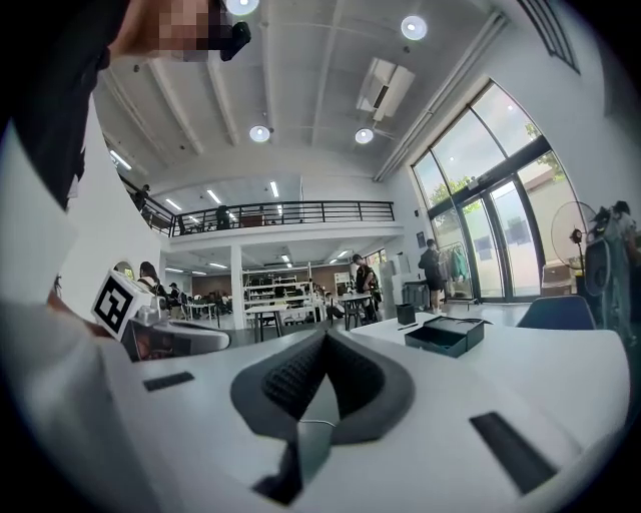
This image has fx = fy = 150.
**Find which of the point at (262,186) and the point at (423,272) lies farther from the camera.**
the point at (262,186)

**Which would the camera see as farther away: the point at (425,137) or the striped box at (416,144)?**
striped box not visible

**Determine whether the box at (445,334) or the point at (371,197) is closer to the camera.**
the box at (445,334)

